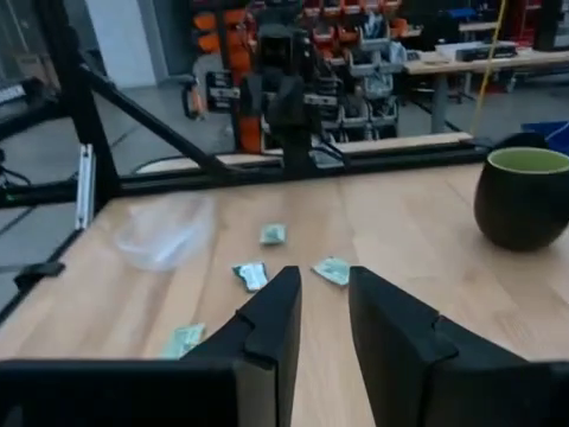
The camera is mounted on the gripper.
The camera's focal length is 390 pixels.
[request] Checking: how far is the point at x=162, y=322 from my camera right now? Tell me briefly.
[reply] 41.0 cm, roughly.
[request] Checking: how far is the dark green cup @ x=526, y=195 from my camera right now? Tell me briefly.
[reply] 41.1 cm, roughly.
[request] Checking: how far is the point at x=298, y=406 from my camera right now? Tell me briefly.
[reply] 30.8 cm, roughly.
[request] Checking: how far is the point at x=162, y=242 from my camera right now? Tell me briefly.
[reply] 49.3 cm, roughly.
